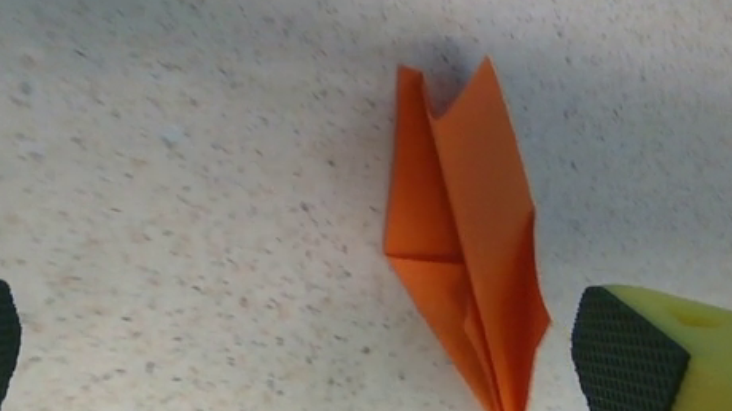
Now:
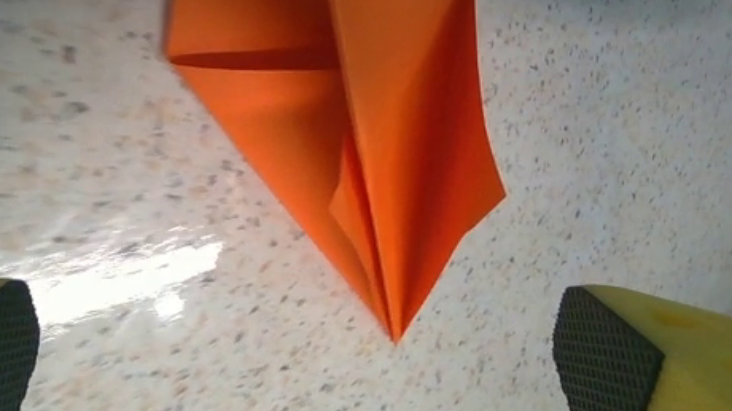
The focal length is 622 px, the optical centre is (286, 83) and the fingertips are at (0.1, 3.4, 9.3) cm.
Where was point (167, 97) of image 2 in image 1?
[384, 274]
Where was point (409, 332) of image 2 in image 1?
out of view
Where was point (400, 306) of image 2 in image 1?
[511, 404]
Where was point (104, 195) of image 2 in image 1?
[356, 318]
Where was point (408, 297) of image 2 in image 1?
[515, 398]
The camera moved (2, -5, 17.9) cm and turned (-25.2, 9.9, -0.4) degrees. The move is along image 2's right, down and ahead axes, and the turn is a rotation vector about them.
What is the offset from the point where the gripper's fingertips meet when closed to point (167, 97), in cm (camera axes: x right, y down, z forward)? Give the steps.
Same point in image 1: (384, 274)
Lens distortion: small
With the camera's turn undone = (384, 274) rotated by (25.2, -9.9, 0.4) degrees = (272, -7)
Shift in x = 272 − 167 = 105 px
Pixels from centre = 272 − 286 = -14 px
Depth = (focal length × move right − pixels from centre × move ahead) / shift = (622 × 2 − (-14) × 17.9) / 105 = (1244 − (-250.6)) / 105 = 1494.6 / 105 = 14.2 cm
Right of the camera = (x − centre x) × depth / focal length = (167 − 286) × 14.2 / 622 = -2.7 cm
Down from the camera = (y − centre y) × depth / focal length = (97 − 83) × 14.2 / 622 = 0.3 cm
Offset = (right, down, depth) − fingertips = (-2.7, 0.3, 14.2) − (0.1, 3.4, 9.3) = (-2.8, -3.1, 4.9) cm
Between the fingers? no
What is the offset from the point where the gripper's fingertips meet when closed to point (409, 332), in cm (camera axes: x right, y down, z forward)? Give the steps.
Same point in image 1: out of view, so can't triangulate
Depth by eye ≈ 21.2 cm
Right of the camera = (x − centre x) × depth / focal length = (409 − 286) × 21.2 / 622 = 4.2 cm
Down from the camera = (y − centre y) × depth / focal length = (332 − 83) × 21.2 / 622 = 8.5 cm
Offset = (right, down, depth) − fingertips = (4.2, 8.5, 21.2) − (0.1, 3.4, 9.3) = (4.1, 5.1, 11.9) cm
Between the fingers? no
